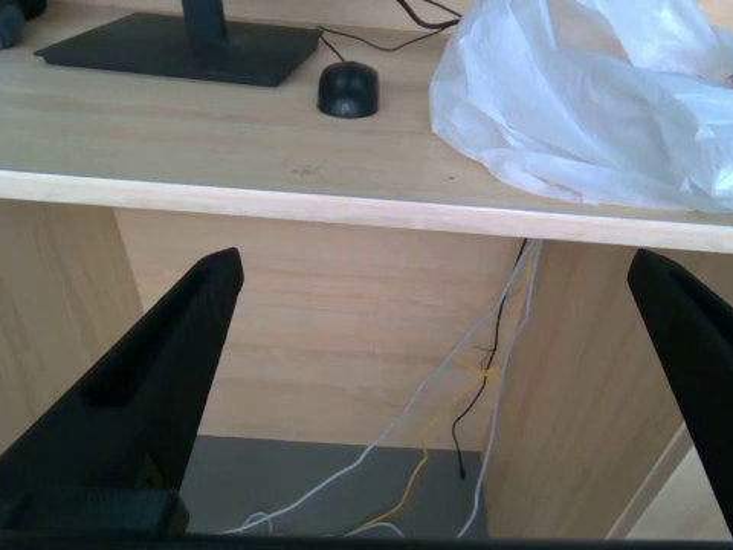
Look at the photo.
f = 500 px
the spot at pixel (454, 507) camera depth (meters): 1.057
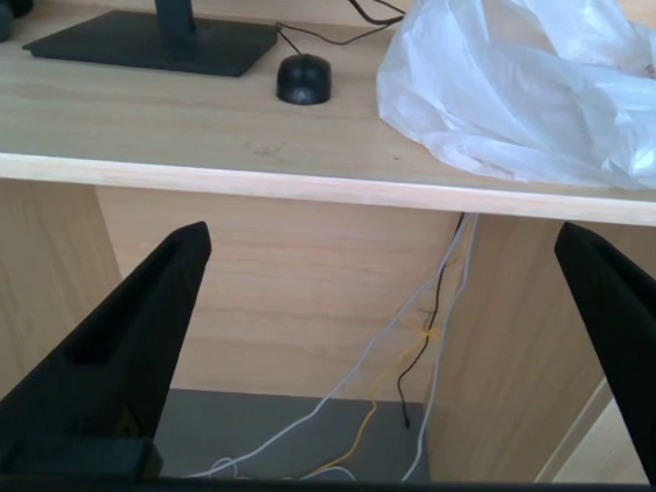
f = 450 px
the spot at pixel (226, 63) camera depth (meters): 0.467
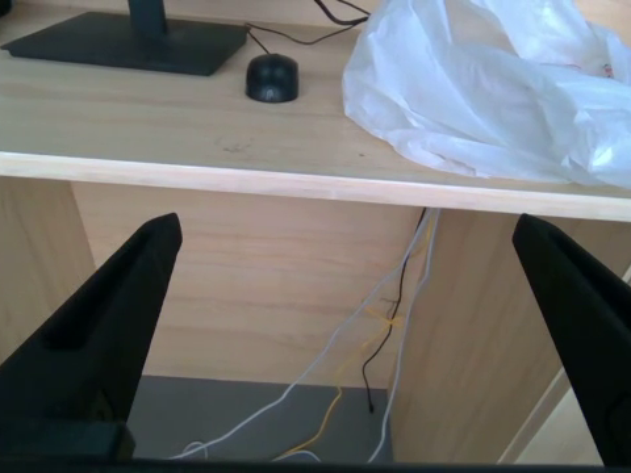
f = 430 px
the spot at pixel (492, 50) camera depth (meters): 0.274
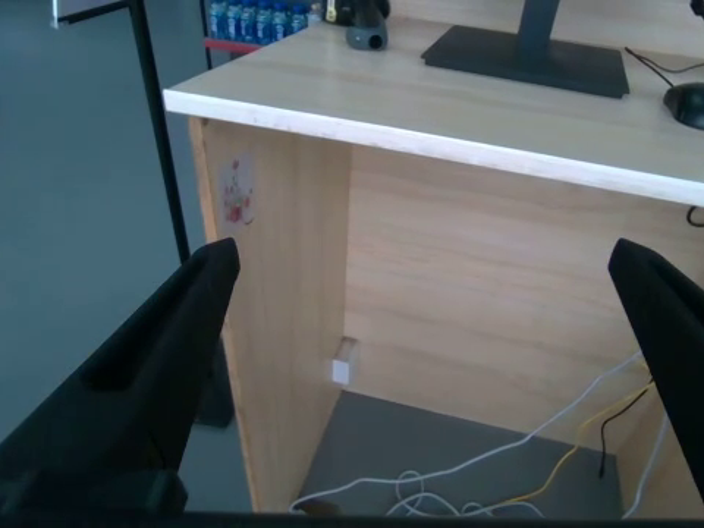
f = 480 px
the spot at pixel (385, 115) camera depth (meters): 0.394
